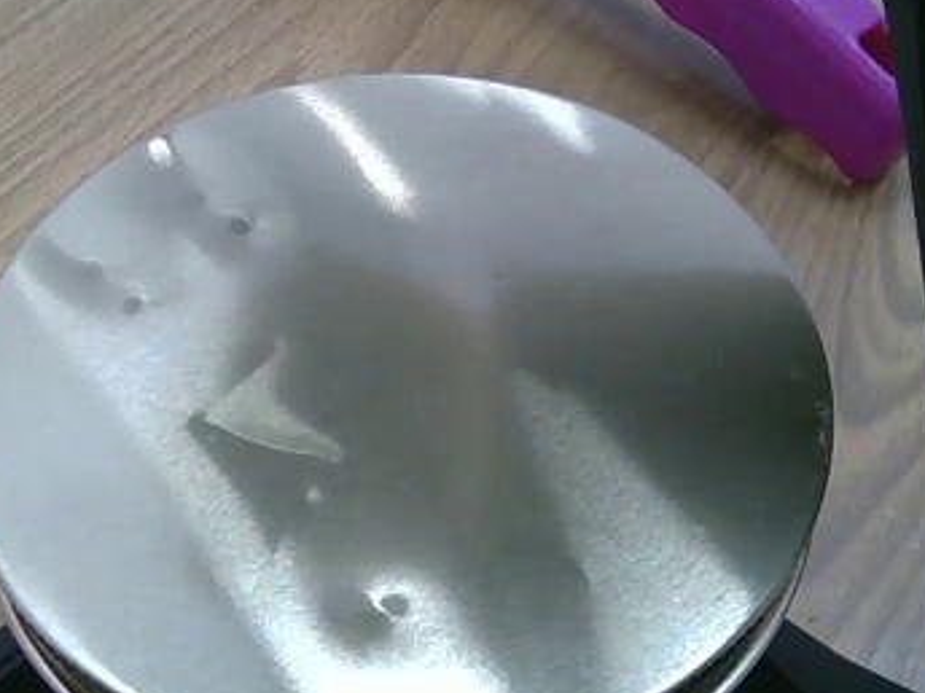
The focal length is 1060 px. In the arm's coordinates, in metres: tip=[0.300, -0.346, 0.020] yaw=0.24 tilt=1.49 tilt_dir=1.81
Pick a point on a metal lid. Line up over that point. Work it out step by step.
Metal lid: pixel (396, 401)
Going straight down, the gripper lands at: (408, 599)
Gap right in the picture ≈ -0.003 m
Gap up in the picture ≈ -0.011 m, after correcting for the viewing angle (in raw pixels, the point is above the landing spot)
Picture right, in the arm's axes = (cos(yaw), sin(yaw)) = (cos(0.24), sin(0.24)) = (0.971, 0.238)
Picture up, in the arm's axes = (-sin(yaw), cos(yaw)) = (-0.238, 0.971)
Move = gap right × picture right + gap up × picture up = -0.003 × (0.971, 0.238) + (-0.011) × (-0.238, 0.971) = (0.000, -0.011) m
Goal = tip + move = (0.300, -0.346) + (0.000, -0.011) = (0.300, -0.357) m
Length of the move = √(0.000² + (-0.011)²) = 0.011 m
Lined up to begin with (within 0.02 m)? 0.011 < 0.02, so yes
